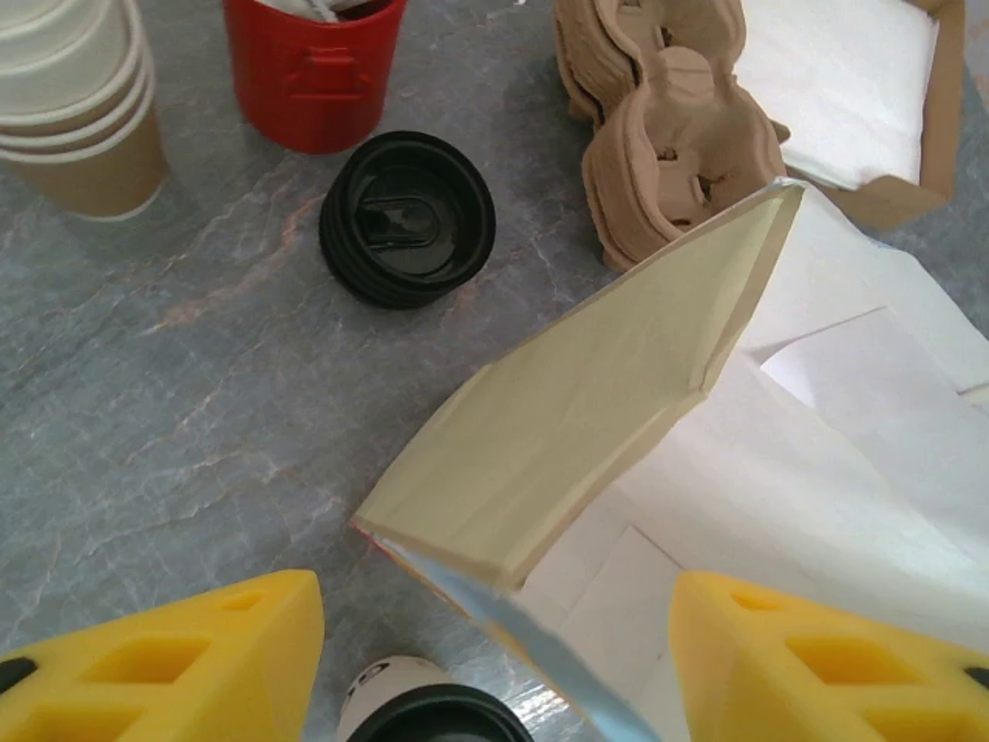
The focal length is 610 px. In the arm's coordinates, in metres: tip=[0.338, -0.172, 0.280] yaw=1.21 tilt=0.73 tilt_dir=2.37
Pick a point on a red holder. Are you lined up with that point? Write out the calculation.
Red holder: pixel (312, 64)
Where the gripper would land if lowered straight down: (487, 594)
Error right in the image ≈ -0.030 m
Error up in the image ≈ 0.219 m
Image right, in the arm's axes = (cos(yaw), sin(yaw)) = (cos(1.21), sin(1.21)) = (0.353, 0.936)
Image up, in the arm's axes = (-sin(yaw), cos(yaw)) = (-0.936, 0.353)
Move = error right × image right + error up × image up = -0.030 × (0.353, 0.936) + 0.219 × (-0.936, 0.353) = (-0.216, 0.049) m
New position = tip + move = (0.338, -0.172) + (-0.216, 0.049) = (0.122, -0.123) m
Distance to move = √((-0.216)² + 0.049²) = 0.221 m
Lined up (within 0.02 m)? 0.221 ≥ 0.02, so no
